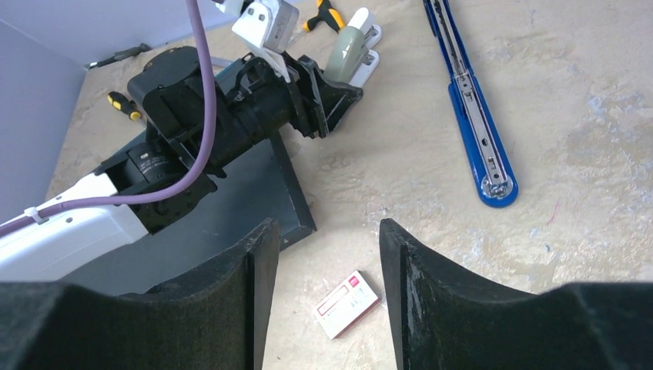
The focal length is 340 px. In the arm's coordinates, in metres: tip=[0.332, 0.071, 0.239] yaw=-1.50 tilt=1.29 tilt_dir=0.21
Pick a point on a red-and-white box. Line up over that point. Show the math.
Red-and-white box: pixel (352, 298)
Going straight down, the gripper lands at: (427, 276)
Offset right in the image ≈ -0.077 m
Offset up in the image ≈ -0.021 m
Image right, in the arm's axes = (cos(yaw), sin(yaw)) = (cos(-1.50), sin(-1.50)) = (0.071, -0.997)
Image up, in the arm's axes = (-sin(yaw), cos(yaw)) = (0.997, 0.071)
Move = offset right × image right + offset up × image up = -0.077 × (0.071, -0.997) + (-0.021) × (0.997, 0.071) = (-0.026, 0.075) m
New position = tip + move = (0.332, 0.071) + (-0.026, 0.075) = (0.306, 0.146) m
Length of the move = √((-0.026)² + 0.075²) = 0.079 m
Lined up already (within 0.02 m)? 0.079 ≥ 0.02, so no
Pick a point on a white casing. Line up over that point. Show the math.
White casing: pixel (46, 250)
Going straight down, the gripper lands at: (427, 276)
Offset right in the image ≈ -0.268 m
Offset up in the image ≈ 0.012 m
Image right, in the arm's axes = (cos(yaw), sin(yaw)) = (cos(-1.50), sin(-1.50)) = (0.071, -0.997)
Image up, in the arm's axes = (-sin(yaw), cos(yaw)) = (0.997, 0.071)
Move = offset right × image right + offset up × image up = -0.268 × (0.071, -0.997) + 0.012 × (0.997, 0.071) = (-0.007, 0.268) m
New position = tip + move = (0.332, 0.071) + (-0.007, 0.268) = (0.325, 0.339) m
Length of the move = √((-0.007)² + 0.268²) = 0.268 m
Lined up already (within 0.02 m)? 0.268 ≥ 0.02, so no
